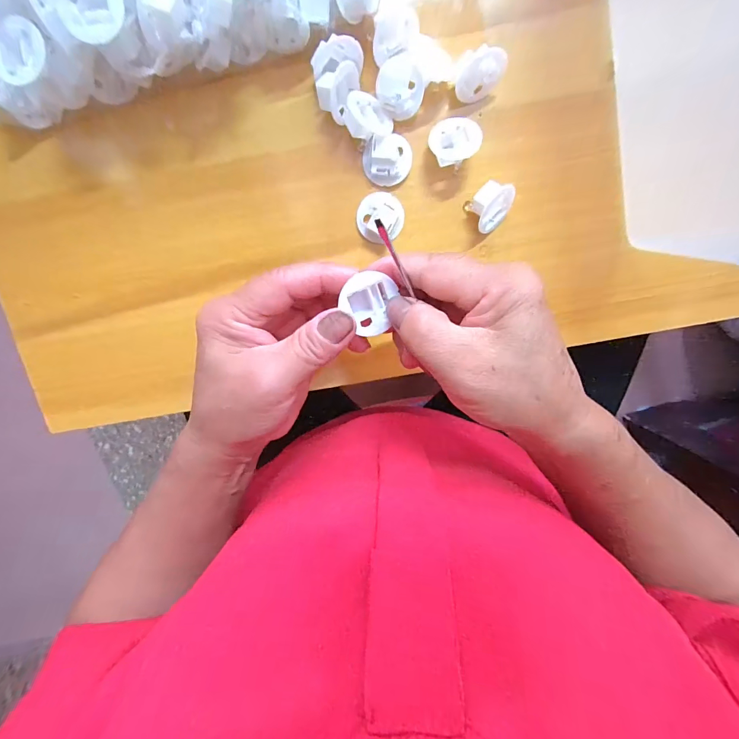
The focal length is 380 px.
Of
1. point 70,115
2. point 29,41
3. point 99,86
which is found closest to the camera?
point 29,41

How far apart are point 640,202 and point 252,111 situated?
291 millimetres

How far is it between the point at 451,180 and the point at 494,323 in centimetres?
15.1

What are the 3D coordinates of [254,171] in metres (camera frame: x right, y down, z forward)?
(-0.084, -0.144, 0.273)

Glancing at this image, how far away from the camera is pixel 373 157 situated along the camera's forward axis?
9.71 inches

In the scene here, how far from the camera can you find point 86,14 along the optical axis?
0.192 m

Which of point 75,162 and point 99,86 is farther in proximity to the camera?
point 75,162

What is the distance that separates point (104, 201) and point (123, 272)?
53 millimetres

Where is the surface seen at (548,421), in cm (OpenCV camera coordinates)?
(7.9, 2.3, 16.9)

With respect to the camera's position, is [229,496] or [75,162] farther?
[75,162]

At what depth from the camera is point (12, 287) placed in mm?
287

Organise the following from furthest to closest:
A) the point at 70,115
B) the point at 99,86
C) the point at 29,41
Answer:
the point at 70,115, the point at 99,86, the point at 29,41

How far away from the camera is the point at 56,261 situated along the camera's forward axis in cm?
28.4

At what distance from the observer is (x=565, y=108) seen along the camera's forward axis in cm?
25.4

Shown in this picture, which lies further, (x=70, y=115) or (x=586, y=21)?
(x=70, y=115)

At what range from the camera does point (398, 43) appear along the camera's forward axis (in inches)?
9.26

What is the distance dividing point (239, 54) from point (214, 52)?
18 millimetres

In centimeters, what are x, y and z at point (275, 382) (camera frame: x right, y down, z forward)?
(-4.6, 0.6, 18.5)

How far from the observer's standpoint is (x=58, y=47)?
20.1 cm

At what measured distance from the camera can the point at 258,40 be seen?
23.5 cm

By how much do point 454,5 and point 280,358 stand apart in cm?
24.4

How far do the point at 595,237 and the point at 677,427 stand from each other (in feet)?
2.133

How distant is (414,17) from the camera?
0.760ft
